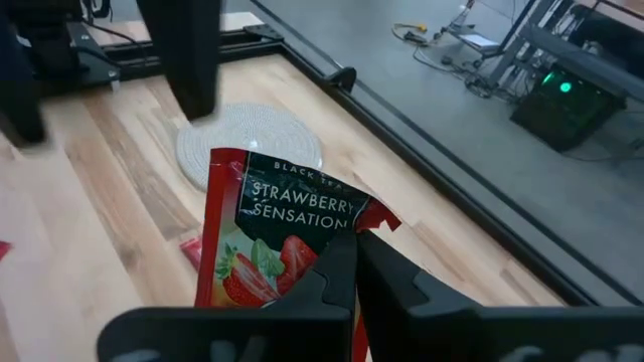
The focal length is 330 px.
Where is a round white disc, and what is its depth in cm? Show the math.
Location: (253, 142)
Edges: (176, 155), (309, 129)
Size in pixels = √((309 − 176)² + (155 − 129)²) = 136 px
Real size ≈ 19.3 cm
Depth = focal length × real size / size in pixels = 330 × 19.3 / 136 = 46.8 cm
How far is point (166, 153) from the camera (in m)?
0.417
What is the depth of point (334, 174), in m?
0.467
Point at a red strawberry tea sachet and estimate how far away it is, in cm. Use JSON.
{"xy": [270, 233], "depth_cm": 10.3}
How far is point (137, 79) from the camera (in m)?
0.498
